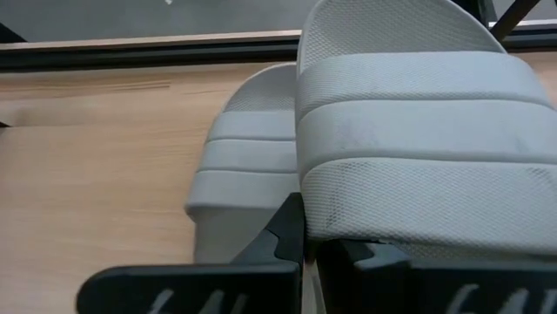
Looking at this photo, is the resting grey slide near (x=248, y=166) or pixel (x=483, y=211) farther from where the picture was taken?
It would be the resting grey slide near (x=248, y=166).
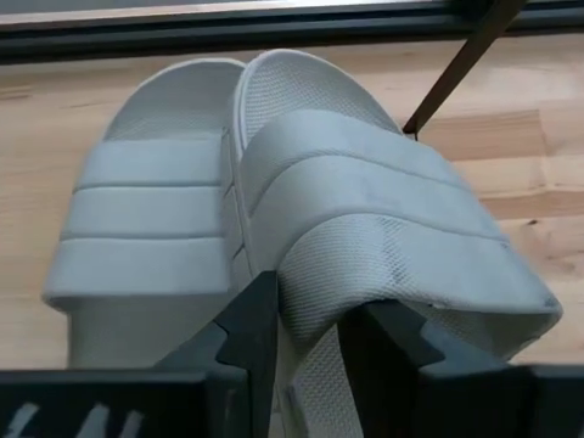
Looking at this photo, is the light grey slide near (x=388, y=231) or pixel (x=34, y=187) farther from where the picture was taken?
It would be pixel (x=34, y=187).
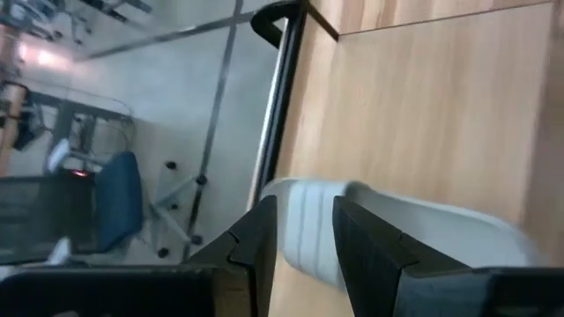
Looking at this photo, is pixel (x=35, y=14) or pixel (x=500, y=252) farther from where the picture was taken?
It would be pixel (x=35, y=14).
